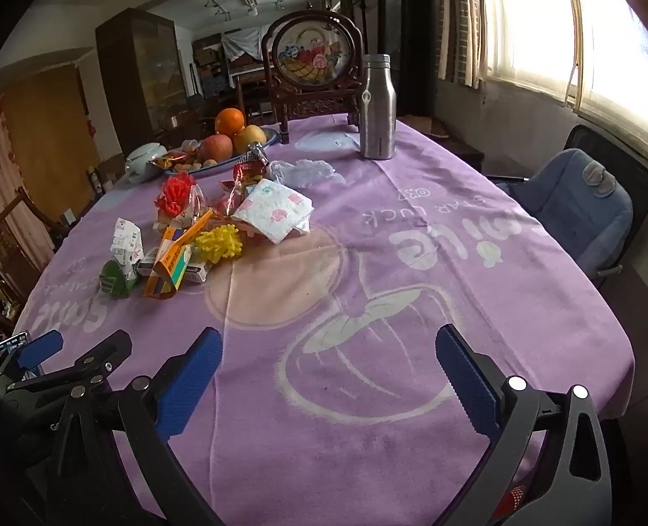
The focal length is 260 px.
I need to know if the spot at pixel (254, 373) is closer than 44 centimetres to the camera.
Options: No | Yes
Yes
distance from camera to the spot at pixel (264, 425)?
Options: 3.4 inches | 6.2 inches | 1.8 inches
6.2 inches
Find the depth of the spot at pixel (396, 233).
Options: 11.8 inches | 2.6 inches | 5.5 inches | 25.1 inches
11.8 inches
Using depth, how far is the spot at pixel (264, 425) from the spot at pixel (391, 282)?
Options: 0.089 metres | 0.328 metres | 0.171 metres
0.171 metres
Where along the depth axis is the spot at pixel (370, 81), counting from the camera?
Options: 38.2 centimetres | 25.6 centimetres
38.2 centimetres
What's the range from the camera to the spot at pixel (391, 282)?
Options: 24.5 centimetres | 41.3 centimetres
24.5 centimetres
